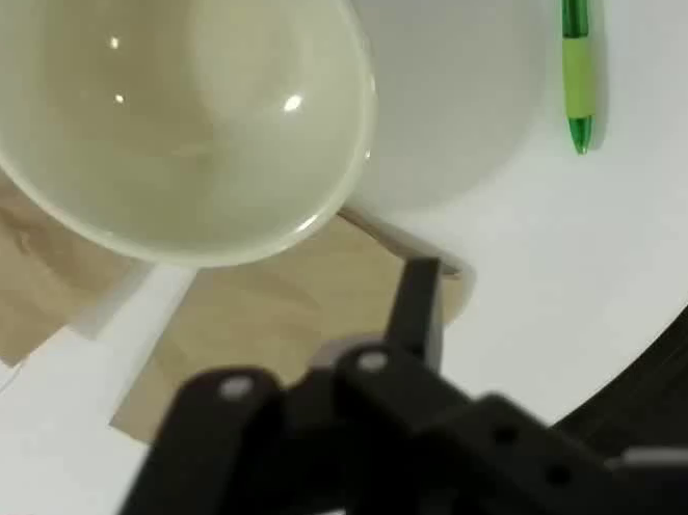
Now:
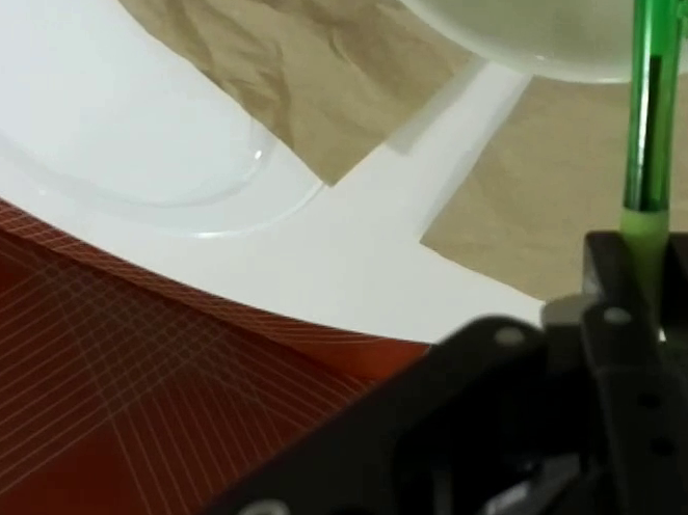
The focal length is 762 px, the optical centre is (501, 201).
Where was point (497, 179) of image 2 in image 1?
[174, 360]
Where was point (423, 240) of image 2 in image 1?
[112, 422]
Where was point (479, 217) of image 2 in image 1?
[161, 397]
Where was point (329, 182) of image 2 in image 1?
[11, 363]
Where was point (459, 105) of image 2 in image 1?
[138, 296]
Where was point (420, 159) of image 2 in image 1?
[106, 345]
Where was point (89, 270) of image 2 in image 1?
out of view
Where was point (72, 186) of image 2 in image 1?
out of view
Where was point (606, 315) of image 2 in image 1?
on the gripper
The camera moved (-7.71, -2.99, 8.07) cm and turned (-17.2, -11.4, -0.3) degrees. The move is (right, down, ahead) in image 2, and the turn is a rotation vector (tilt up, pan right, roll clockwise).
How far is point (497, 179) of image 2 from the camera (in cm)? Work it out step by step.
In image 1: (174, 360)
Lens distortion: small
Without the rotation = (174, 360) rotated by (17.2, 11.4, 0.3) degrees = (346, 124)
Shift in x = 346 − 497 = -151 px
Pixels from centre = 346 − 501 = -155 px
Depth = (focal length × move right − pixels from centre × move ahead) ÷ shift = (762 × (-7.71) − (-155) × 8.07) ÷ (-151) = (-5875.02 − (-1250.85)) ÷ (-151) = -4624.17 ÷ (-151) = 30.6 cm
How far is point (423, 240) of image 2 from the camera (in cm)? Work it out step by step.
In image 1: (112, 422)
Lens distortion: small
Without the rotation = (112, 422) rotated by (17.2, 11.4, 0.3) degrees = (298, 178)
Shift in x = 298 − 423 = -125 px
Pixels from centre = 298 − 501 = -203 px
Depth = (focal length × move right − pixels from centre × move ahead) ÷ shift = (762 × (-7.71) − (-203) × 8.07) ÷ (-125) = (-5875.02 − (-1638.21)) ÷ (-125) = -4236.81 ÷ (-125) = 33.9 cm
